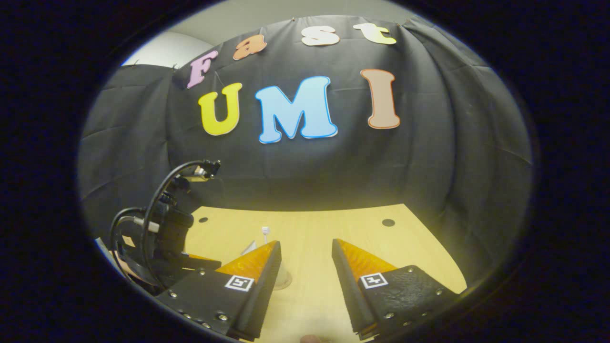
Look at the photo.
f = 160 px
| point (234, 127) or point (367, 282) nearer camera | point (367, 282) |
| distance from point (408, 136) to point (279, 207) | 71.7 centimetres |
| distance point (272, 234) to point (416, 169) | 68.3 centimetres |
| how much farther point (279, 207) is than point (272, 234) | 20.3 centimetres |
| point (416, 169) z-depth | 54.3 centimetres |
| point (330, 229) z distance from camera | 54.5 centimetres |
